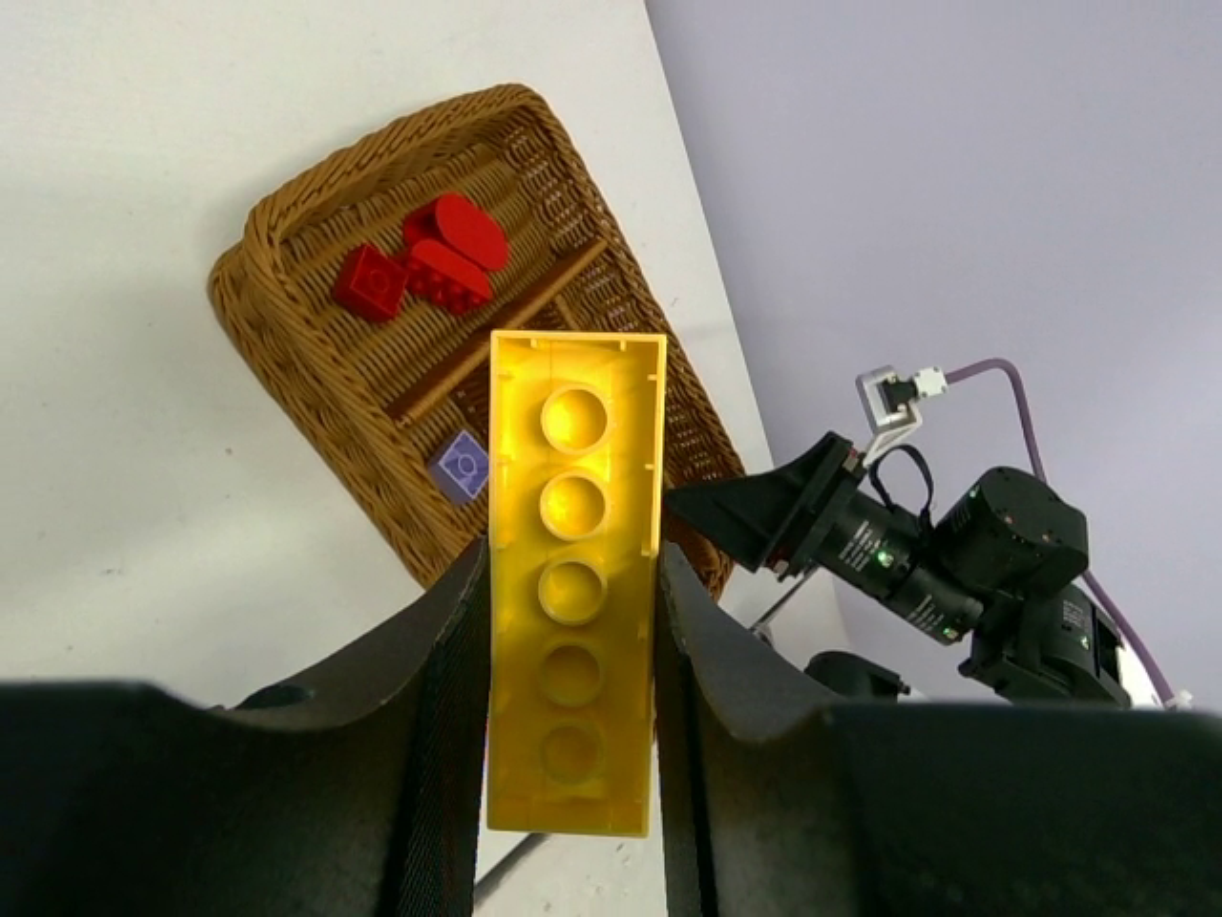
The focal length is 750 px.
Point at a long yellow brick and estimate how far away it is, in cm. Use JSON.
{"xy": [573, 497], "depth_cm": 13.8}
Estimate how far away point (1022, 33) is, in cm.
67.1
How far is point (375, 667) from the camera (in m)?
0.085
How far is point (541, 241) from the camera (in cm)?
58.4
